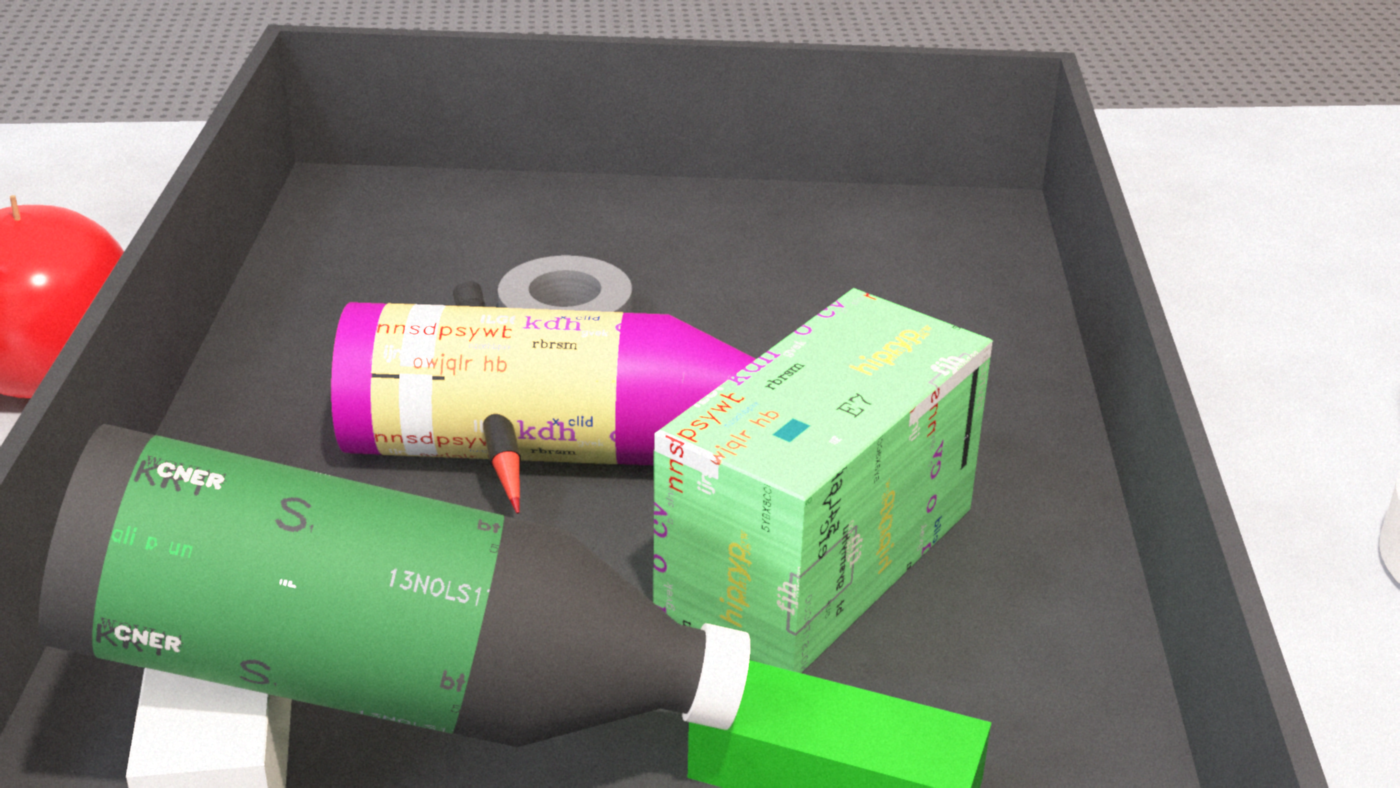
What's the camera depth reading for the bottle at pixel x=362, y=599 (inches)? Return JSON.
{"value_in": 19.6}
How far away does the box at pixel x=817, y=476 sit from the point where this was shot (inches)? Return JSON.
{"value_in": 22.4}
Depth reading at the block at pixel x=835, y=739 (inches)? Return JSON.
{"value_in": 21.5}
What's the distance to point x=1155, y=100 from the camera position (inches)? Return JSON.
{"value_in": 107.5}
